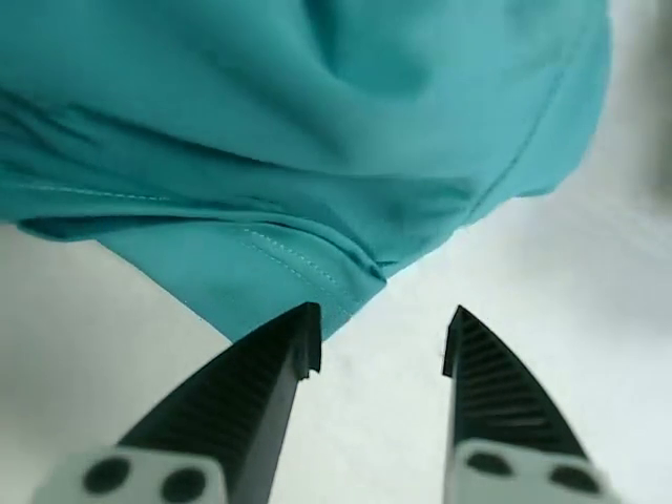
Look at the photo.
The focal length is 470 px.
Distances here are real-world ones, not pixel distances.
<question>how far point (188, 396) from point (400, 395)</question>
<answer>10.2 centimeters.</answer>
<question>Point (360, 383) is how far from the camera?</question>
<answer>17.7 centimeters.</answer>
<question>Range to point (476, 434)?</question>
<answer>8.3 centimeters.</answer>
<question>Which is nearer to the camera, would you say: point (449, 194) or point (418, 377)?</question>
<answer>Point (449, 194).</answer>
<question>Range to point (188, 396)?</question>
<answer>9.5 centimeters.</answer>
